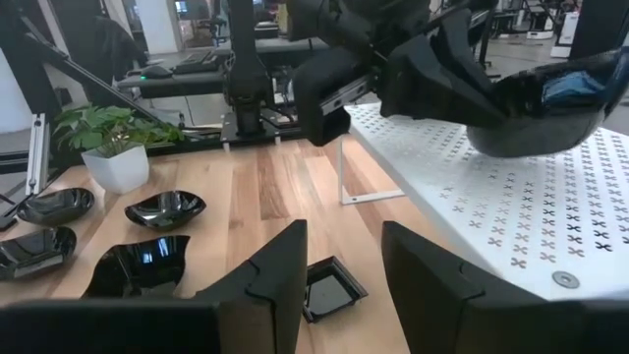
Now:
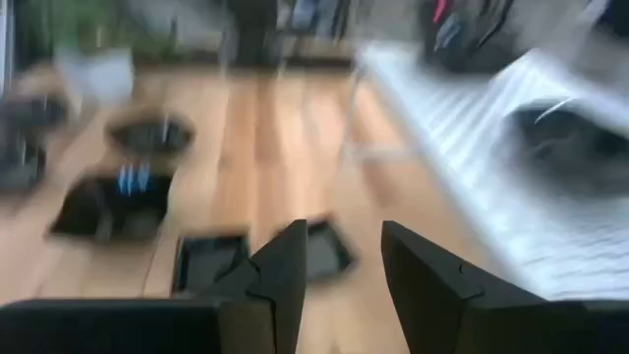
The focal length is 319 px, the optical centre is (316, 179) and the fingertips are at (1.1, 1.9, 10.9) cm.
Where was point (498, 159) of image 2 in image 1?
[469, 178]
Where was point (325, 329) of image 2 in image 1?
out of view
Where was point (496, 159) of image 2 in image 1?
[468, 179]
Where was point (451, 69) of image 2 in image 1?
[411, 118]
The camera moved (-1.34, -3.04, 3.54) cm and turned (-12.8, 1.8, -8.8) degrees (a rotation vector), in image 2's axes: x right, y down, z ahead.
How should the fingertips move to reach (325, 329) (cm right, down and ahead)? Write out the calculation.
Same point in image 1: out of view, so can't triangulate
Depth by eye ≈ 24.6 cm
Right of the camera = (x - centre x) × depth / focal length = (325 - 316) × 24.6 / 319 = 0.7 cm
Down from the camera = (y - centre y) × depth / focal length = (329 - 179) × 24.6 / 319 = 11.6 cm
Offset = (right, down, depth) - fingertips = (0.7, 11.6, 24.6) - (1.1, 1.9, 10.9) = (-0.4, 9.7, 13.7) cm
Between the fingers? no
